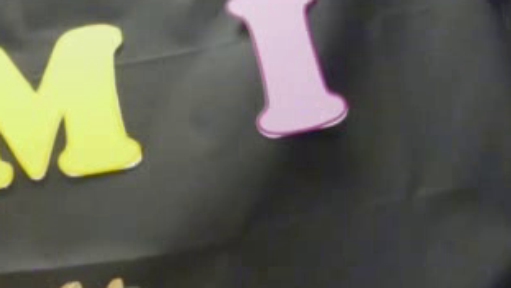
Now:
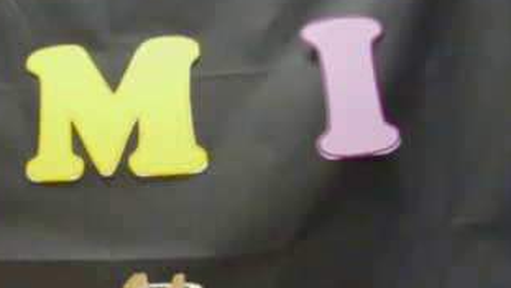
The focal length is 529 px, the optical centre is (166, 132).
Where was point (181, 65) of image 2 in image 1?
[104, 54]
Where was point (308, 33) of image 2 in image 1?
[234, 7]
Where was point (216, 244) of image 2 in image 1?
[160, 241]
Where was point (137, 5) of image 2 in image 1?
out of view
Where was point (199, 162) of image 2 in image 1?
[133, 155]
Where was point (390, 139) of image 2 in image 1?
[335, 109]
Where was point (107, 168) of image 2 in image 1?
[37, 171]
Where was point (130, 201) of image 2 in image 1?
[65, 204]
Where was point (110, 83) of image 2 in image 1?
[32, 81]
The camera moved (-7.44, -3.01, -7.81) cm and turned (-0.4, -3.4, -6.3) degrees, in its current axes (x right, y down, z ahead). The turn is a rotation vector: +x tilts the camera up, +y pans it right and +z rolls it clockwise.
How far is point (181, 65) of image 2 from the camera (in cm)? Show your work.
Same point in image 1: (104, 54)
Lens distortion: too large to triangulate
Estimated depth ≈ 106.7 cm
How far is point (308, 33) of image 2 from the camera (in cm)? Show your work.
Same point in image 1: (234, 7)
Lens distortion: too large to triangulate
Estimated depth ≈ 101.0 cm
